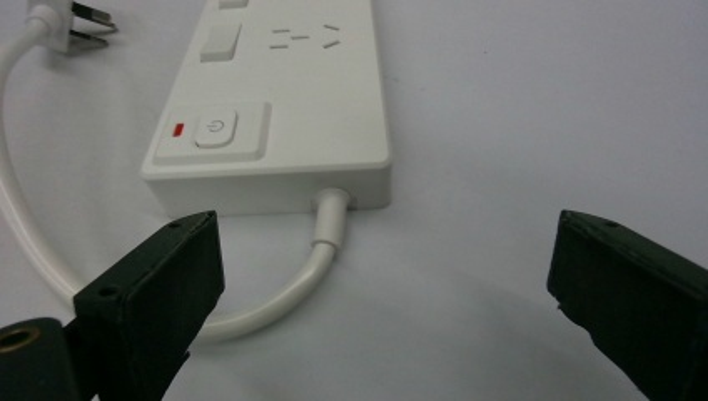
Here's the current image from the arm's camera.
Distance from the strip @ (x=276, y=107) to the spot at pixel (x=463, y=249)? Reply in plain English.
Looks like 8.6 centimetres.
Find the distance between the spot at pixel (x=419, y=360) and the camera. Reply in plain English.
Roughly 10.7 centimetres.
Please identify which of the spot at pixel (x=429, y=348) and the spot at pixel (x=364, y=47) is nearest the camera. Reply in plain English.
It looks like the spot at pixel (x=429, y=348) is nearer.
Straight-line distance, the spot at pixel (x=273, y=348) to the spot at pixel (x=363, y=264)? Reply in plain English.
Around 3.9 centimetres.
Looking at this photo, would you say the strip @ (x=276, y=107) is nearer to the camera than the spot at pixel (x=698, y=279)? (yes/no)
No
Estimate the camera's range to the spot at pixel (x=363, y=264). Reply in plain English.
The spot at pixel (x=363, y=264) sits about 12.5 centimetres away.
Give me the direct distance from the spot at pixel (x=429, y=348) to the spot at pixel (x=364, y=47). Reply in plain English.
~12.2 centimetres
